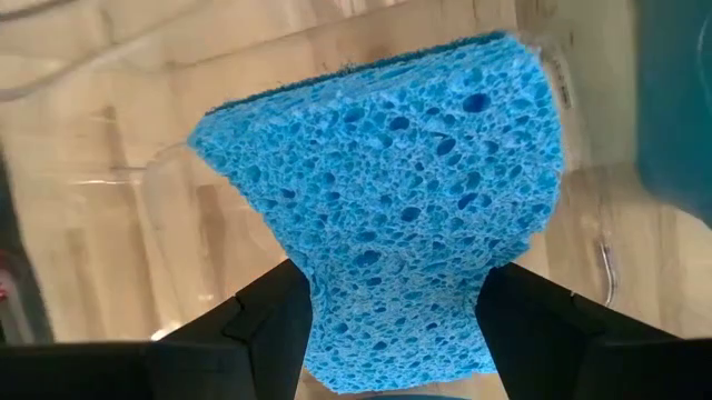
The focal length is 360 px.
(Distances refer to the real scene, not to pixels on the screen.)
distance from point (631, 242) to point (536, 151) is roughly 13 centimetres
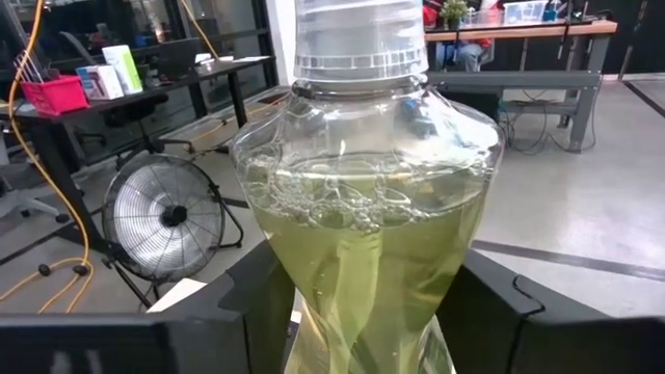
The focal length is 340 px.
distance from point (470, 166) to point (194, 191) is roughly 163 centimetres
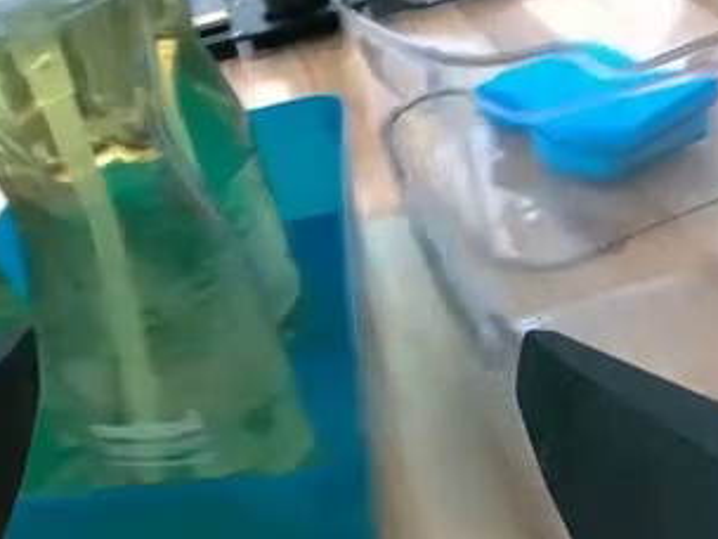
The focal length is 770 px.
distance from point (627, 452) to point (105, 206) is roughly 14 centimetres
